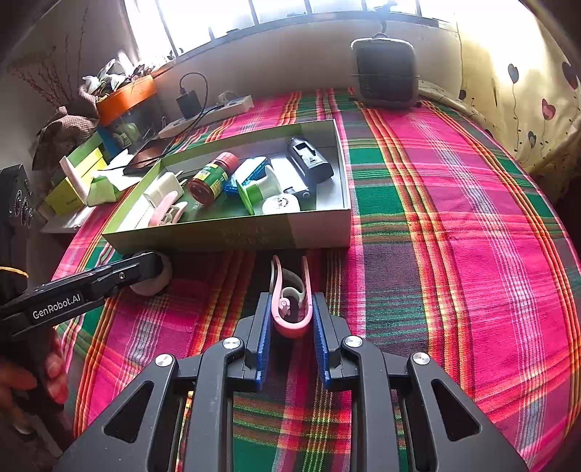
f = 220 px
Now find how far the point at (x=434, y=126) is from the point at (x=384, y=421). Give it in centimetres. Digits only.
Answer: 36.1
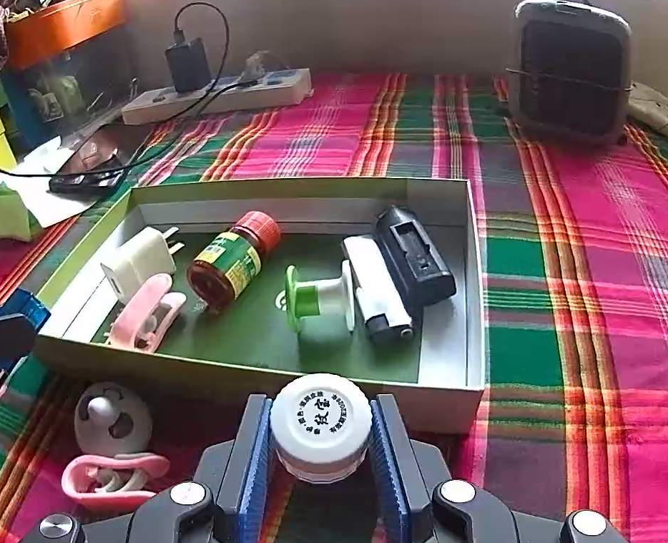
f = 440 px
Now find how far the point at (x=16, y=170) is from the point at (x=577, y=411). Give it in centimetres. Digits only.
Answer: 48.5
